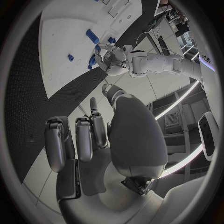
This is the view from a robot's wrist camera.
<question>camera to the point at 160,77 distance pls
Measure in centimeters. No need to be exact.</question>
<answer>about 85 cm</answer>
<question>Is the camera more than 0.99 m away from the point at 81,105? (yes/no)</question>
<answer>yes</answer>
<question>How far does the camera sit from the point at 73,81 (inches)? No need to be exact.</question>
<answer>about 12 in</answer>
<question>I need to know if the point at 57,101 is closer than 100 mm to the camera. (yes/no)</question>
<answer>no</answer>
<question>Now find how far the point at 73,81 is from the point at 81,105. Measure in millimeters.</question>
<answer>about 1093 mm</answer>
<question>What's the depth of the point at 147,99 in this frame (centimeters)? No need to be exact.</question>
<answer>about 106 cm</answer>
